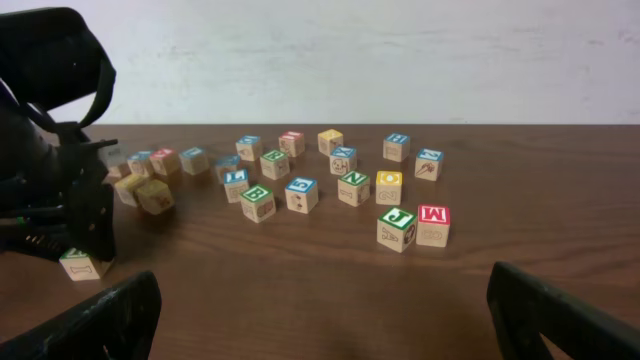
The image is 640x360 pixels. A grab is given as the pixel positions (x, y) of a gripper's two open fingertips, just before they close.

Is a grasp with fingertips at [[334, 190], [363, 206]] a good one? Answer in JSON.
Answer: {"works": true}

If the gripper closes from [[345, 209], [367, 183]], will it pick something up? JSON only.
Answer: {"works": true}

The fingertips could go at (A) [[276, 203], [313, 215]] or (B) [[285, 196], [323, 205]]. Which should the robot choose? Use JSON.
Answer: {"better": "B", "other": "blocked"}

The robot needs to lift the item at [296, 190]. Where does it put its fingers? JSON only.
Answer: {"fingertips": [[280, 195], [328, 207]]}

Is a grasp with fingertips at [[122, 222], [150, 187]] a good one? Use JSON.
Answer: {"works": false, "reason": "slips"}

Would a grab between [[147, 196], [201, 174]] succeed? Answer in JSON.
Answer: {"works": false, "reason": "slips"}

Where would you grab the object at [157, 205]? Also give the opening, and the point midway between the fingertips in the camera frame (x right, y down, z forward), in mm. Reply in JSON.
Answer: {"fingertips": [[126, 217], [184, 189]], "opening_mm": 79, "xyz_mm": [-211, 32, 428]}

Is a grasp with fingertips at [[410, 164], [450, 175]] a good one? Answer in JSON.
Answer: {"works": true}

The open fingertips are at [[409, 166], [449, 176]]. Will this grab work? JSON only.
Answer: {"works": true}

